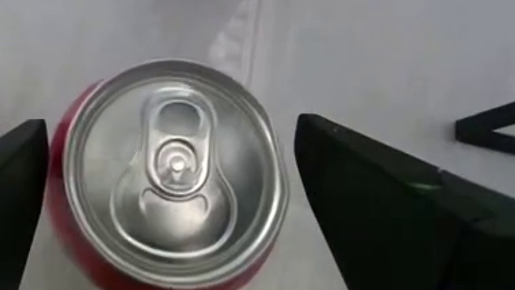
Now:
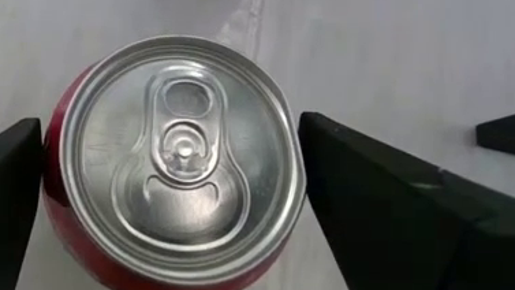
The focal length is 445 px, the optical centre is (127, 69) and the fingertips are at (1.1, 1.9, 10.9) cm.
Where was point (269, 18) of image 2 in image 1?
[263, 20]
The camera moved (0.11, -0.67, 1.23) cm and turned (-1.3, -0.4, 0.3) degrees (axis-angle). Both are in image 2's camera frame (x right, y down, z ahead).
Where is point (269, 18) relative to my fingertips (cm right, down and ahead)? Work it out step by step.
In image 1: (263, 20)
Lens distortion: small
With the camera's turn undone = (263, 20) rotated by (1.3, 0.4, -0.3) degrees = (267, 9)
Disparity in y = 9 - 18 = -9 px, too small to triangulate
Depth by eye ≈ 25.0 cm
Right of the camera = (x - centre x) · depth / focal length = (269 - 127) · 25.0 / 445 = 8.0 cm
Down from the camera = (y - centre y) · depth / focal length = (18 - 69) · 25.0 / 445 = -2.9 cm
From the fingertips = (right, down, depth) - fingertips = (8.0, -2.9, 25.0) - (1.1, 1.9, 10.9) = (6.9, -4.8, 14.1) cm
Between the fingers? no
